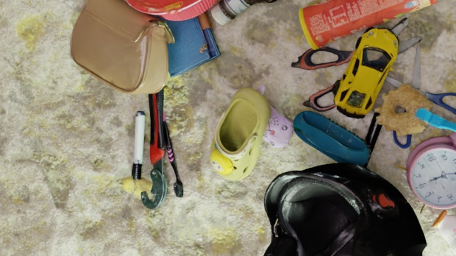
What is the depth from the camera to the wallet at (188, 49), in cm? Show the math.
Edge pixels: (166, 20), (176, 76)
Actual size across the line of sight ≈ 10.0 cm
Size in the image = √((176 − 166)² + (76 − 20)²) = 57 px
Focal length ≈ 670 px
Depth = focal length × actual size / size in the image = 670 × 10.0 / 57 = 117.5 cm
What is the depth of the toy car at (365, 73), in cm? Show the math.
Edge pixels: (388, 28), (346, 116)
Actual size across the line of sight ≈ 15.6 cm
Size in the image = √((388 − 346)² + (116 − 28)²) = 98 px
Depth = focal length × actual size / size in the image = 670 × 15.6 / 98 = 106.7 cm
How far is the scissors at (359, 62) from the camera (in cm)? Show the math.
Edge pixels: (291, 65), (407, 23)
Actual size across the line of sight ≈ 20.5 cm
Size in the image = √((407 − 291)² + (65 − 23)²) = 123 px
Depth = focal length × actual size / size in the image = 670 × 20.5 / 123 = 111.7 cm
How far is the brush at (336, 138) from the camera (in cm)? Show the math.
Edge pixels: (294, 118), (368, 161)
Actual size across the line of sight ≈ 14.1 cm
Size in the image = √((368 − 294)² + (161 − 118)²) = 86 px
Depth = focal length × actual size / size in the image = 670 × 14.1 / 86 = 109.8 cm
